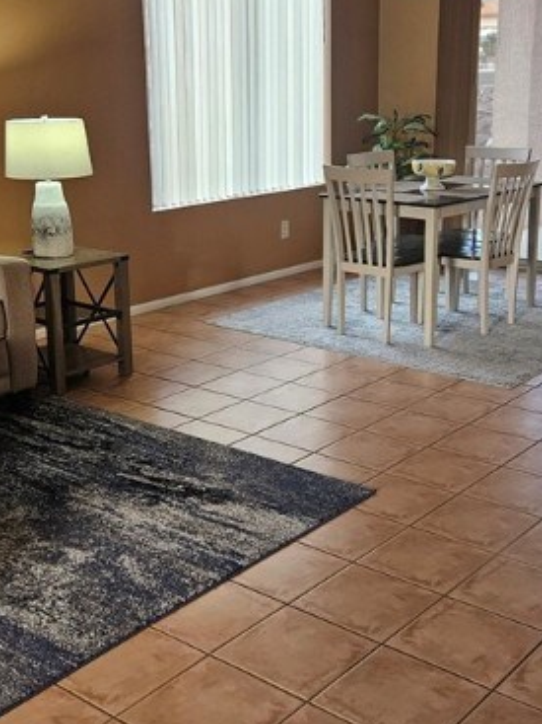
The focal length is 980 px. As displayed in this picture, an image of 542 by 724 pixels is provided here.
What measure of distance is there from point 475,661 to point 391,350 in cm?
267

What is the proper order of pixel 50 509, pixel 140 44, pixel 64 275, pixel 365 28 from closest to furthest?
1. pixel 50 509
2. pixel 64 275
3. pixel 140 44
4. pixel 365 28

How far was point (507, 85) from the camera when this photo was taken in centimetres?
672

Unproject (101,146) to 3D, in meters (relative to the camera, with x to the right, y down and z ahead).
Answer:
(-0.91, -1.16, 5.28)

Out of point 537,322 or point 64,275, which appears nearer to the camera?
point 64,275

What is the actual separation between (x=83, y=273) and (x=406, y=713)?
11.8 feet

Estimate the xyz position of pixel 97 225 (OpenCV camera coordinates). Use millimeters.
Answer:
(-943, -744, 5347)

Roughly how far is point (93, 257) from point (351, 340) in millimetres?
1446

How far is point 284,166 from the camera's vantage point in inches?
258

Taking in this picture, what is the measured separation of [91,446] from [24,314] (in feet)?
2.39

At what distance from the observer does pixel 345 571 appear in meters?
2.83

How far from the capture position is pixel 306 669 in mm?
2376

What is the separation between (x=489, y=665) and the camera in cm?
238

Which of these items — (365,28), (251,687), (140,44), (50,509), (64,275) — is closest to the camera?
(251,687)

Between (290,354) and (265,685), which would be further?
(290,354)

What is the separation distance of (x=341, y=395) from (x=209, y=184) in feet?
7.28

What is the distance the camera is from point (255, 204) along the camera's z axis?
250 inches

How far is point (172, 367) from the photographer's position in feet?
15.5

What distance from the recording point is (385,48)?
6905 mm

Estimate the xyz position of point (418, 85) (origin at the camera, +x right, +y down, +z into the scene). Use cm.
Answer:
(104, -194, 680)

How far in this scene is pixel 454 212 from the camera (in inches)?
195

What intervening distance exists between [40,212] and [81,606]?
2251mm

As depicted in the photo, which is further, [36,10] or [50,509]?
[36,10]
